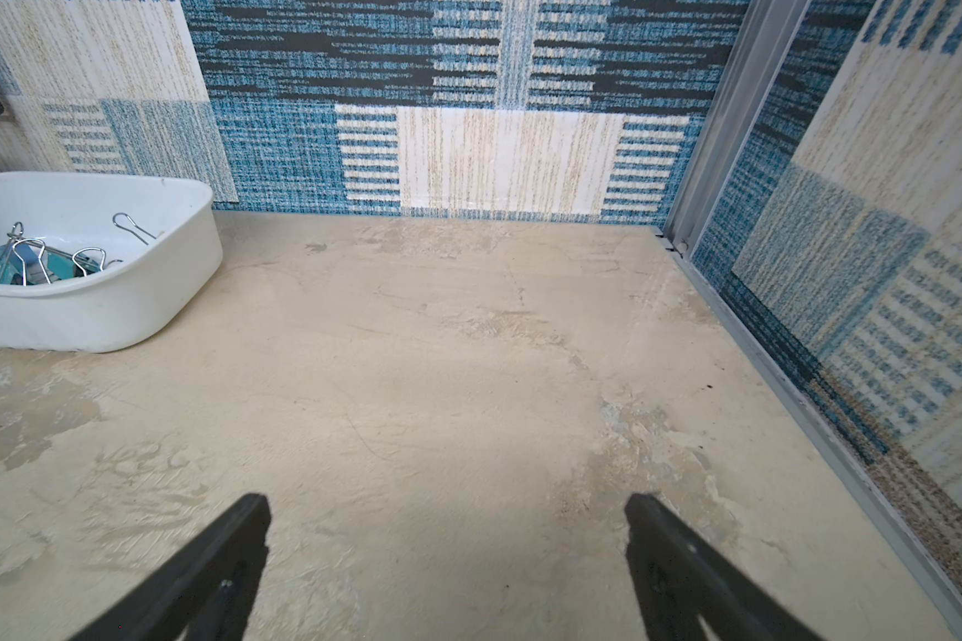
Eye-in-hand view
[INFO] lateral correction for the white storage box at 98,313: left
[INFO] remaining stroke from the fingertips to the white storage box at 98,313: 15.8 centimeters
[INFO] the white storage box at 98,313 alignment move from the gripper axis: left: 23.8 centimeters / down: 2.8 centimeters
